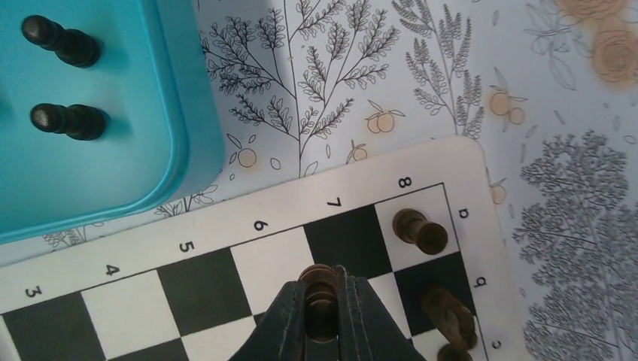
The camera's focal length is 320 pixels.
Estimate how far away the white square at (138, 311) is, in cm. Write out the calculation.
Physical size ≈ 3.7 cm
Edge pixels: (94, 326), (167, 302)
Apparent size = √((167 − 94)² + (326 − 302)²) = 77 px
Distance from the camera = focal length × physical size / apparent size = 320 × 3.7 / 77 = 15.4 cm
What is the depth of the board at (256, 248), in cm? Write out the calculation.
Physical size ≈ 21.7 cm
Edge pixels: (69, 248), (504, 248)
Apparent size = 504 − 69 = 435 px
Distance from the camera = focal length × physical size / apparent size = 320 × 21.7 / 435 = 16.0 cm
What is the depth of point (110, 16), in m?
0.144
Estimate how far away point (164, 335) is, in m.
0.158
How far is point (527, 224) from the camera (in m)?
0.169
